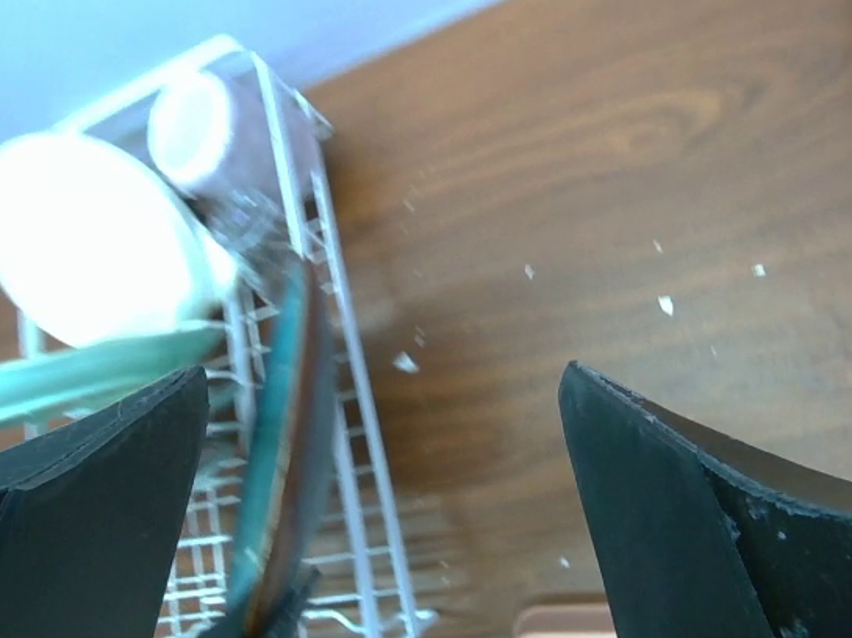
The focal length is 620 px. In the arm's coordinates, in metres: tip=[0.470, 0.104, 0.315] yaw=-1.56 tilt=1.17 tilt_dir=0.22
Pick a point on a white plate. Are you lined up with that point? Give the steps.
White plate: pixel (88, 241)
Where the gripper would land if lowered vertically: (582, 430)
Offset right in the picture ≈ -0.303 m
Offset up in the picture ≈ 0.129 m
Picture right, in the arm's axes = (cos(yaw), sin(yaw)) = (cos(-1.56), sin(-1.56)) = (0.011, -1.000)
Picture up, in the arm's axes = (-sin(yaw), cos(yaw)) = (1.000, 0.011)
Move = offset right × picture right + offset up × picture up = -0.303 × (0.011, -1.000) + 0.129 × (1.000, 0.011) = (0.126, 0.304) m
Goal = tip + move = (0.470, 0.104) + (0.126, 0.304) = (0.596, 0.408) m
Distance to move = √(0.126² + 0.304²) = 0.329 m
Lined up (within 0.02 m)? 0.329 ≥ 0.02, so no
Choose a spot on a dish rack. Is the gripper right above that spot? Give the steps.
Dish rack: pixel (360, 573)
Where the gripper would land if lowered vertically: (582, 430)
Offset right in the picture ≈ -0.113 m
Offset up in the picture ≈ -0.082 m
Picture right, in the arm's axes = (cos(yaw), sin(yaw)) = (cos(-1.56), sin(-1.56)) = (0.011, -1.000)
Picture up, in the arm's axes = (-sin(yaw), cos(yaw)) = (1.000, 0.011)
Move = offset right × picture right + offset up × picture up = -0.113 × (0.011, -1.000) + (-0.082) × (1.000, 0.011) = (-0.083, 0.112) m
Goal = tip + move = (0.470, 0.104) + (-0.083, 0.112) = (0.387, 0.216) m
Distance to move = √((-0.083)² + 0.112²) = 0.139 m
Lined up (within 0.02 m)? 0.139 ≥ 0.02, so no
